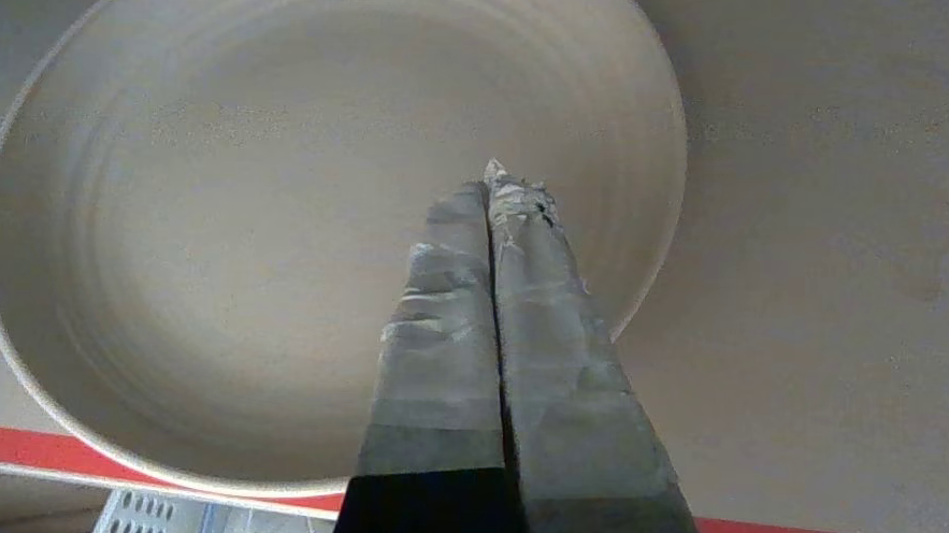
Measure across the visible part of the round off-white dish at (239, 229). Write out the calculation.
Actual size ≈ 20.4 cm
Opposite edges: (10, 362), (633, 2)
Apparent size = √((633 − 10)² + (362 − 2)²) = 720 px
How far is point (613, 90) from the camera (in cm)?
21.3
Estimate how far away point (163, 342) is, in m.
0.20
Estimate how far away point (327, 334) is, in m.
0.20
